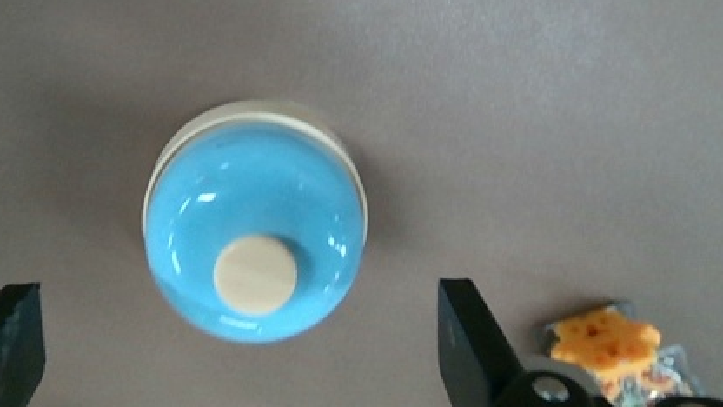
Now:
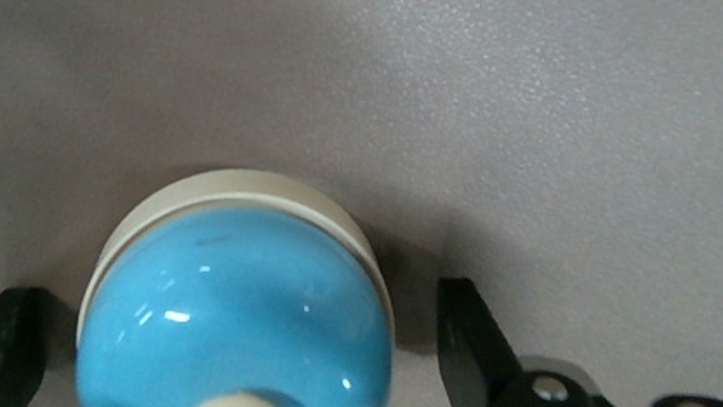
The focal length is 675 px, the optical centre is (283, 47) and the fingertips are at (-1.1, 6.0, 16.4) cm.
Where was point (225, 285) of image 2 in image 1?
[239, 171]
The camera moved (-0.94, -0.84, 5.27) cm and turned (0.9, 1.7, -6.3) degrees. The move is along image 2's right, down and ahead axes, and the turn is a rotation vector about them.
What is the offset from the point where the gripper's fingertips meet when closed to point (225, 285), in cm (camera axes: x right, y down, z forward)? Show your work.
Same point in image 1: (239, 171)
Lens distortion: small
Without the rotation = (239, 171) rotated by (-0.9, -1.7, 6.3) degrees = (205, 176)
Disparity in y = 176 − 285 = -109 px
Pixels from centre = 176 − 47 = 129 px
Depth = (focal length × move down − pixels from centre × move ahead) ÷ disparity = (675 × (-0.84) − 129 × 5.27) ÷ (-109) = (-567 − 679.83) ÷ (-109) = -1246.83 ÷ (-109) = 11.4 cm
Right of the camera = (x − centre x) × depth ÷ focal length = (225 − 283) × 11.4 ÷ 675 = -1.0 cm
Down from the camera = (y − centre y) × depth ÷ focal length = (285 − 47) × 11.4 ÷ 675 = 4.0 cm
From the fingertips = (right, down, depth) − fingertips = (-1.0, 4.0, 11.4) − (-1.1, 6.0, 16.4) = (0.1, -2.0, -5.0) cm
Is that point where the fingertips would close? no
